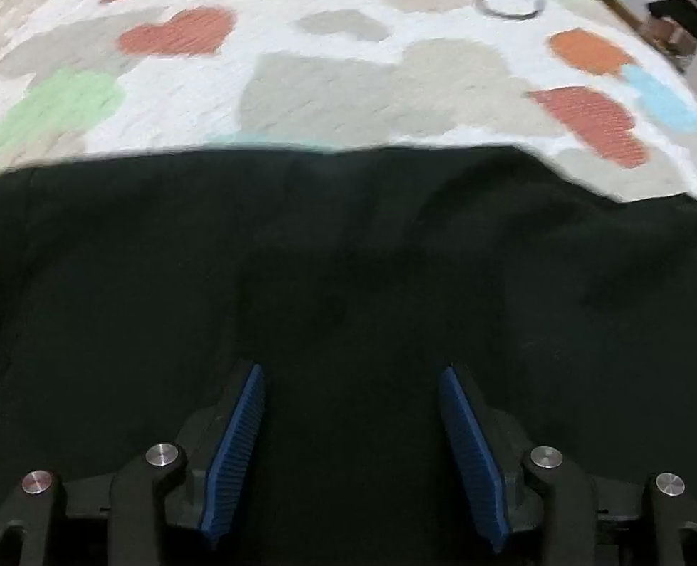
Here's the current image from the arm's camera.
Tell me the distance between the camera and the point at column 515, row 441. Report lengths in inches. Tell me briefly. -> About 3.3 inches from the camera.
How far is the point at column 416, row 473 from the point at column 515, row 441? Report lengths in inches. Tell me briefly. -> 1.4 inches
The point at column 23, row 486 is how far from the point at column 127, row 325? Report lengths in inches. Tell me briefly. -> They're about 2.7 inches apart.
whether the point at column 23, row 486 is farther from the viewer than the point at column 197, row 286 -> No
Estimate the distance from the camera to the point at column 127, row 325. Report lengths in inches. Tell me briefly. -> Somewhere near 4.8 inches.
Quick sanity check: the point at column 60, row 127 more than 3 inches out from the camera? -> Yes
